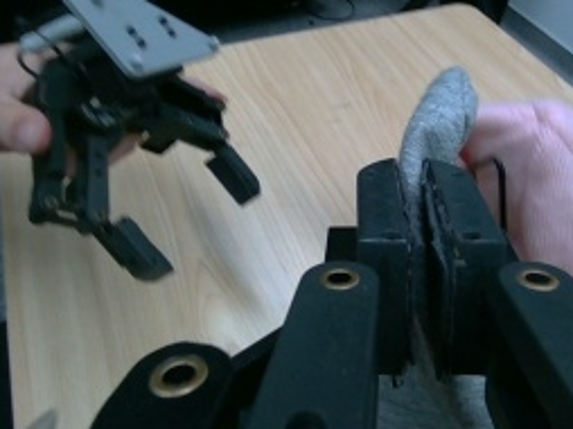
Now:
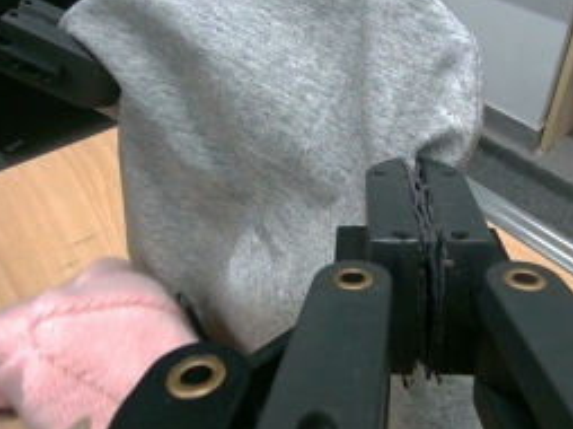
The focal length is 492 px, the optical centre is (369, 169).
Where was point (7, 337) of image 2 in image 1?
[518, 118]
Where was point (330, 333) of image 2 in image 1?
on the gripper
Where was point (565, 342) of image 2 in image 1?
on the gripper
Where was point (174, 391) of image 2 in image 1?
on the gripper
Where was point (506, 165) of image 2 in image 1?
out of view
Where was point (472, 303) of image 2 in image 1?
on the gripper
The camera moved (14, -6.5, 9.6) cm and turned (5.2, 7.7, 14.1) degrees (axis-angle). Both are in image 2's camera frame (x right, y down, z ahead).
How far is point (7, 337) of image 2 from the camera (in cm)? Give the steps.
Same point in image 1: (518, 118)
Lens distortion: small
Corrected for the turn = (518, 118) rotated by (-5.2, -7.7, -14.1) degrees = (437, 138)
Disparity in x = 437 - 7 = 430 px
Pixels from centre = 437 - 369 = 68 px
Depth = (focal length * move right - pixels from centre * move ahead) / disparity = (492 * 14 - 68 * 9.6) / 430 = (6888 - 652.8) / 430 = 6235.2 / 430 = 14.5 cm
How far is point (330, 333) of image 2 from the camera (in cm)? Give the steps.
Same point in image 1: it moves with the camera, so can't triangulate
Depth ≈ 6.0 cm
